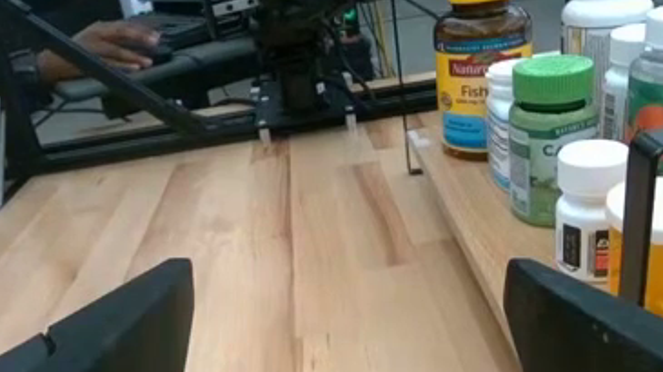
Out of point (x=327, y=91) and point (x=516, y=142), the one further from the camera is point (x=327, y=91).
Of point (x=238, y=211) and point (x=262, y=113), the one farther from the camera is point (x=262, y=113).
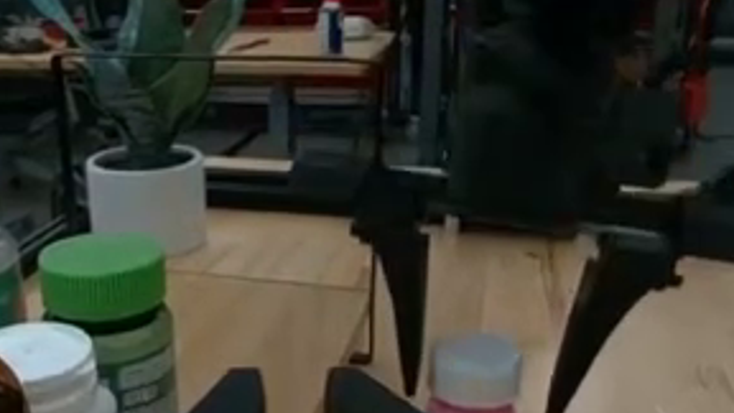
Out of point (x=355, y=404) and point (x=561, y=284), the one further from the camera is point (x=561, y=284).
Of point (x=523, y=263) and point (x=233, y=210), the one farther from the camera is point (x=233, y=210).
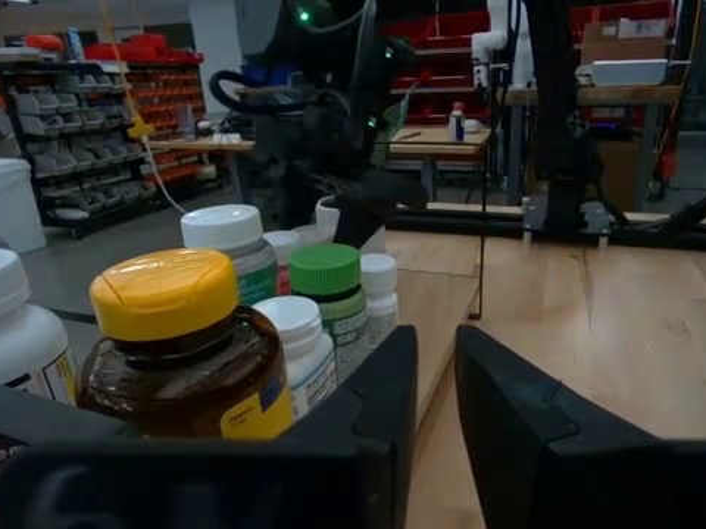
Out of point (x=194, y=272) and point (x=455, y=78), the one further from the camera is point (x=455, y=78).
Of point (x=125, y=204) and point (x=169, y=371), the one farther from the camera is point (x=125, y=204).
